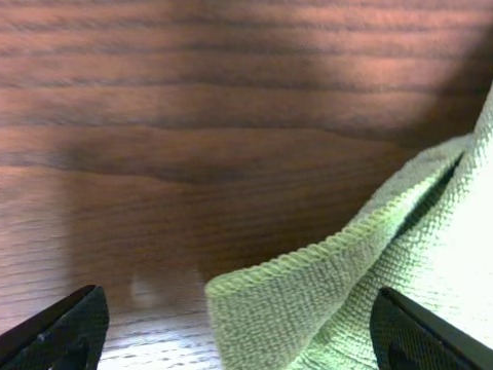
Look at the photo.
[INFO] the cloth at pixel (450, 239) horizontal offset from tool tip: 0.069 m right
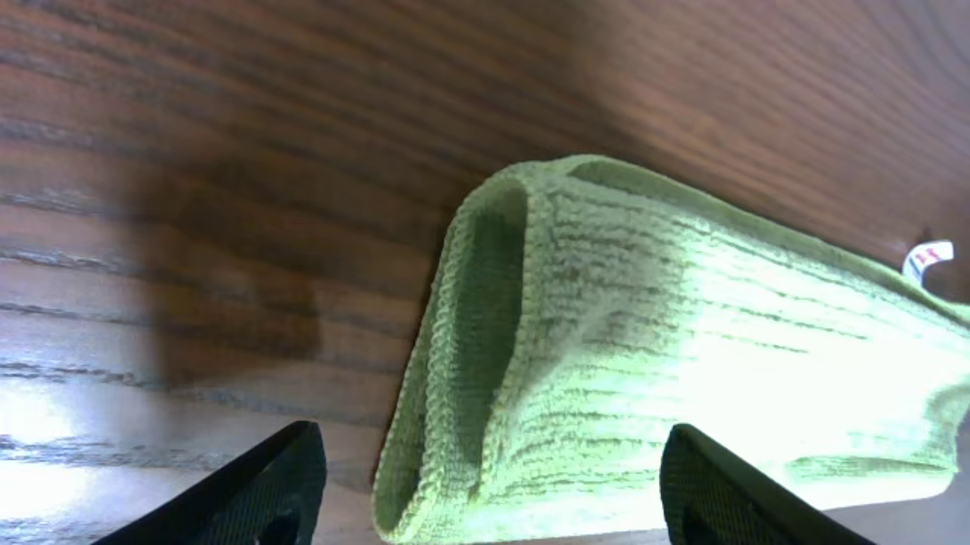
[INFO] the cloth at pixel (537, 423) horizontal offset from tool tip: 0.012 m right
